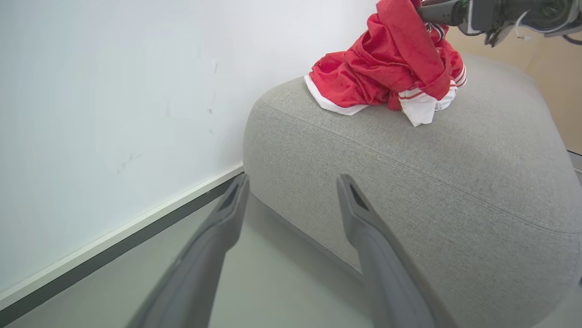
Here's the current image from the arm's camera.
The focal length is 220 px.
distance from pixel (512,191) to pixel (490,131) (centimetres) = 11.0
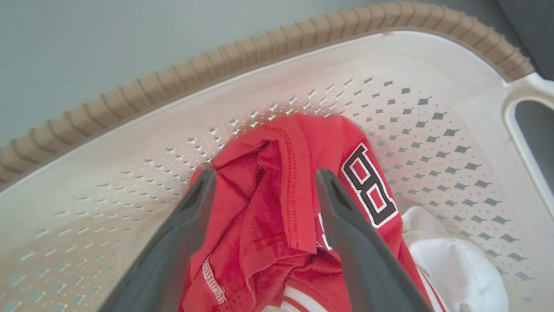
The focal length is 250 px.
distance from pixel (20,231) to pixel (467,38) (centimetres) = 24.4
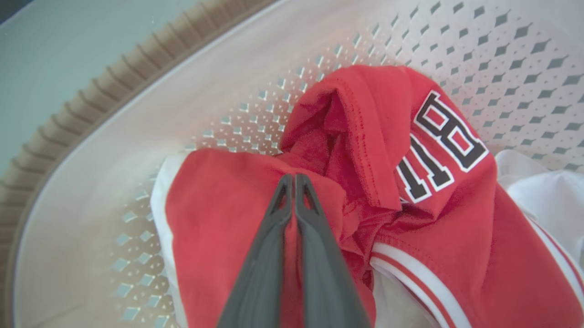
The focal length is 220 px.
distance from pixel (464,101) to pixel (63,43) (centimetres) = 42.9
